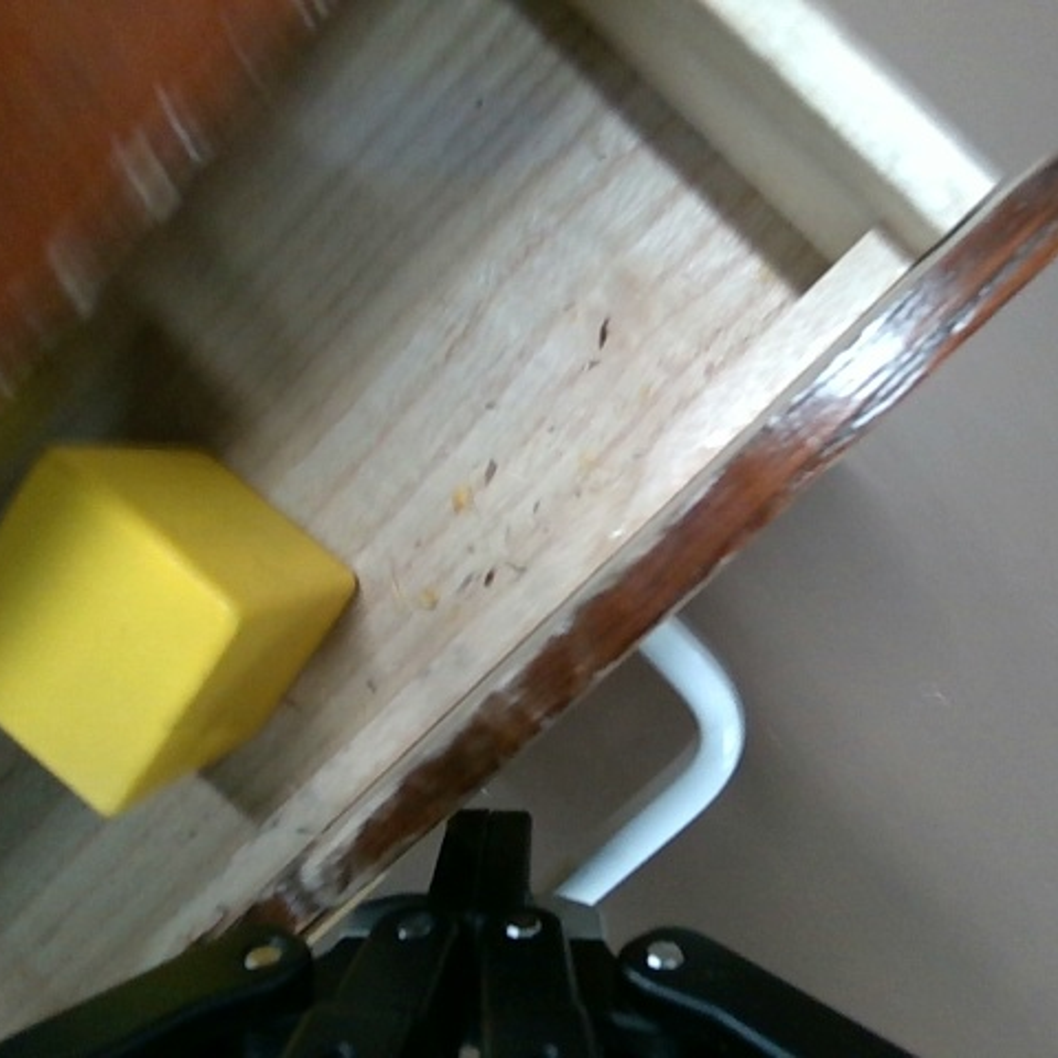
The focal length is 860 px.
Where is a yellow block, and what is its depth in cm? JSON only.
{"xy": [137, 616], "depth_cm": 13.5}
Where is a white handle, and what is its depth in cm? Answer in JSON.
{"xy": [717, 748], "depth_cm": 22.5}
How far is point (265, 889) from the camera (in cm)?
14.6
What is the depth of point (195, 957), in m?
0.11
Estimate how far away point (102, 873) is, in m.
0.20
